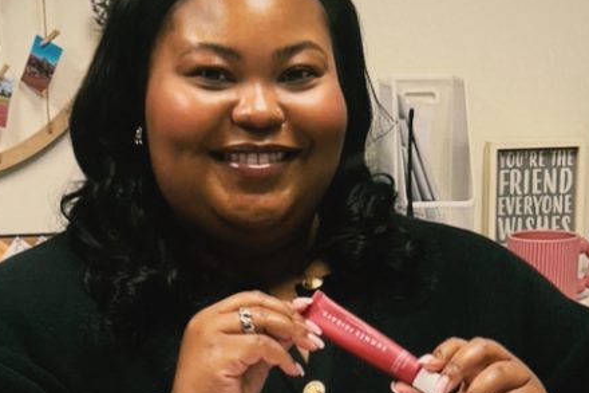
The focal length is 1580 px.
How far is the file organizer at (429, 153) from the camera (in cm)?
263.1
